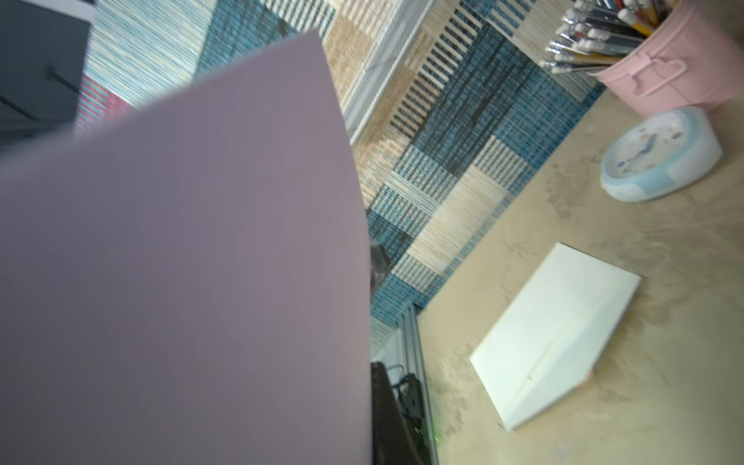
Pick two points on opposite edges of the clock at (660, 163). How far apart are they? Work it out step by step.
Real size ≈ 9.3 cm
Edge pixels: (642, 122), (673, 192)
Size in pixels = √((673 − 642)² + (192 − 122)²) = 77 px
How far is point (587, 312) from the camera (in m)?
0.30
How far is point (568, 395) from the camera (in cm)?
28.0
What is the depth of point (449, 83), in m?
0.55
